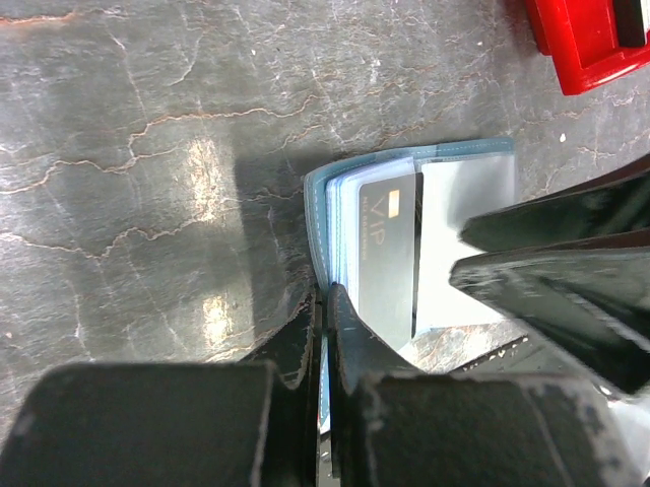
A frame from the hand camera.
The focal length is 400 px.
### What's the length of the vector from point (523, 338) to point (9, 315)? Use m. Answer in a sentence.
It's about 0.320 m.

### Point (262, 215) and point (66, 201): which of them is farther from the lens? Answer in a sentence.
Point (262, 215) lies farther out.

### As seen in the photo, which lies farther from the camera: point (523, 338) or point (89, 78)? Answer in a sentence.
I think point (523, 338).

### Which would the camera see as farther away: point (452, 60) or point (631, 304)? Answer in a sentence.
Point (452, 60) is the farther one.

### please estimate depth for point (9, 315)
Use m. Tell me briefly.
0.118 m from the camera.

